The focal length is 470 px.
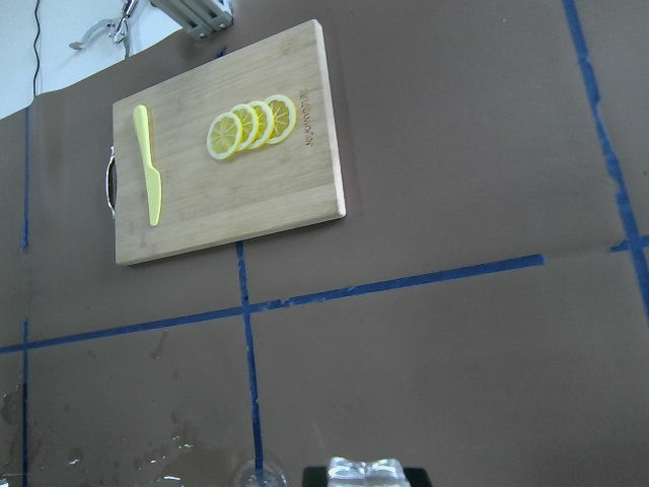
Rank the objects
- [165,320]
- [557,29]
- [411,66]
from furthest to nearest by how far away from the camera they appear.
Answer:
[165,320], [411,66], [557,29]

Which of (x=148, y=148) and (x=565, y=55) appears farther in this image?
(x=148, y=148)

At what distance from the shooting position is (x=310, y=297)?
1.695 feet

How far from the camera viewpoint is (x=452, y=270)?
18.04 inches

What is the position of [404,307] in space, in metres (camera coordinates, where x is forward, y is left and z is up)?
(0.472, -0.079, -0.066)

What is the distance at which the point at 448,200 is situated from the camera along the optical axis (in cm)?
46.9

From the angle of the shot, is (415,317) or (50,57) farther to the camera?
(50,57)

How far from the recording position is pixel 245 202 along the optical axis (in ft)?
1.811

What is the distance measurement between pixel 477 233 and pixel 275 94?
0.284 m

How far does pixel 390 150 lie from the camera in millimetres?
503

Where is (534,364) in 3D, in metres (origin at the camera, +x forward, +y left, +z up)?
(0.416, -0.186, -0.109)

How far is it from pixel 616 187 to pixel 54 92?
2.642 ft

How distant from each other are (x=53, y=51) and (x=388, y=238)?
0.878 metres

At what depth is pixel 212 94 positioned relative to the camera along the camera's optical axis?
0.599 metres

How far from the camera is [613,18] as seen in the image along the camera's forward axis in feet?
1.409

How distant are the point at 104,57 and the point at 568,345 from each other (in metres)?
0.906

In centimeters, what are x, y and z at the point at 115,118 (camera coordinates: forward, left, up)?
(67.1, 30.2, 17.7)

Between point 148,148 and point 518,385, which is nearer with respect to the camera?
point 518,385

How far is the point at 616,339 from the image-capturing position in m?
0.394

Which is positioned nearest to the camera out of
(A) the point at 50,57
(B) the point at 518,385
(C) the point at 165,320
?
(B) the point at 518,385

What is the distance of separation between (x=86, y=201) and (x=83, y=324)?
180 millimetres

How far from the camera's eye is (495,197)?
0.451 metres

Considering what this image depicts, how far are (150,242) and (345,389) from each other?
12.35 inches
